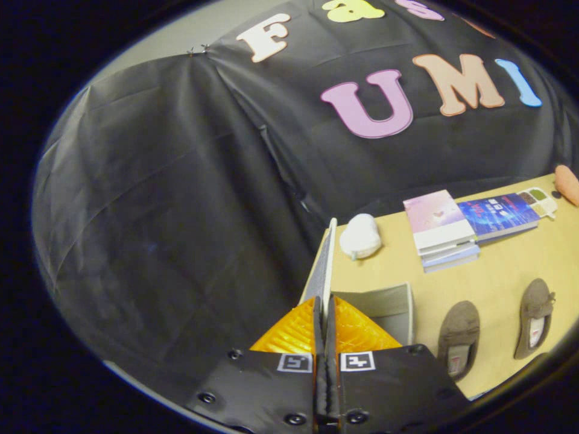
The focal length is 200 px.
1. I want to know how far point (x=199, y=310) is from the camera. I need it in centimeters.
47.4 centimeters or so.
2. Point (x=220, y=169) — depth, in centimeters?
It's roughly 64.6 centimeters from the lens.
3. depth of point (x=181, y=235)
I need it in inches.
Somewhere near 19.9 inches.
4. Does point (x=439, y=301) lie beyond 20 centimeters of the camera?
yes
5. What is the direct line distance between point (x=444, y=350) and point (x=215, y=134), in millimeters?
Roughly 1005 millimeters in a straight line.
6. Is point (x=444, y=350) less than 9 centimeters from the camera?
no
